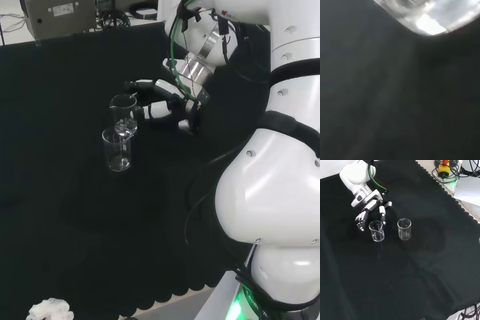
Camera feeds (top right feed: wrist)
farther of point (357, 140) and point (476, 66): Point (357, 140)
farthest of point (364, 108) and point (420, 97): Point (364, 108)
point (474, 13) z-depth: 162 millimetres
